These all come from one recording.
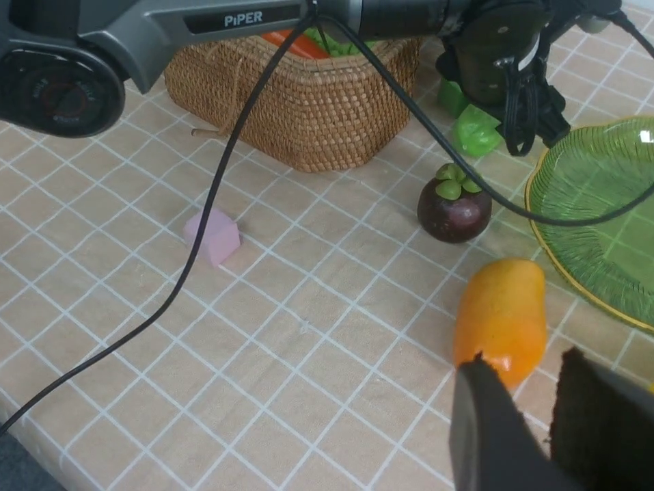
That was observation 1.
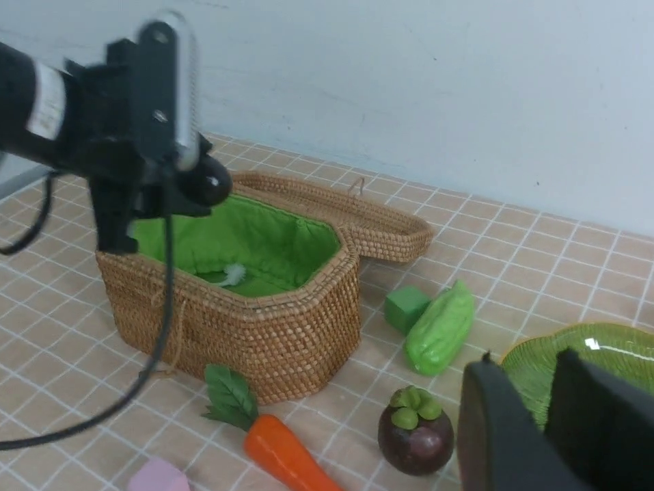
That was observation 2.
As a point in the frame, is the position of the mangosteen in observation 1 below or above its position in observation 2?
Above
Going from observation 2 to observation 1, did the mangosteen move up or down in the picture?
Up
